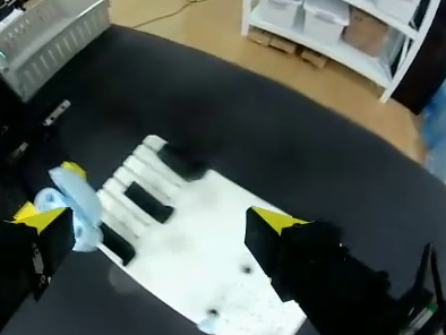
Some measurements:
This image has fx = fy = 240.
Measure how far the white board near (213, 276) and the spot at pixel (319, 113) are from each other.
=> About 27.6 cm
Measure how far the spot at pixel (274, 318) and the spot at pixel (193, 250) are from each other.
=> About 12.7 cm
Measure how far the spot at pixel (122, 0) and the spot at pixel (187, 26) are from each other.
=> About 88.9 cm
